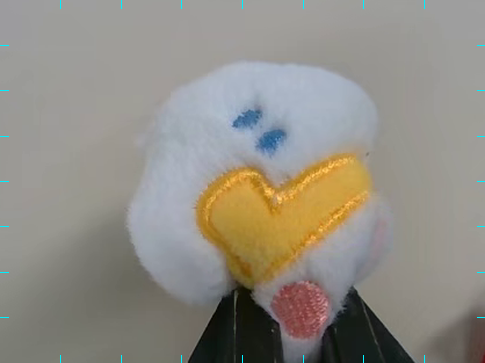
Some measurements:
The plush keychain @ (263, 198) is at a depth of 0.07 m.
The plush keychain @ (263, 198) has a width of 0.05 m.
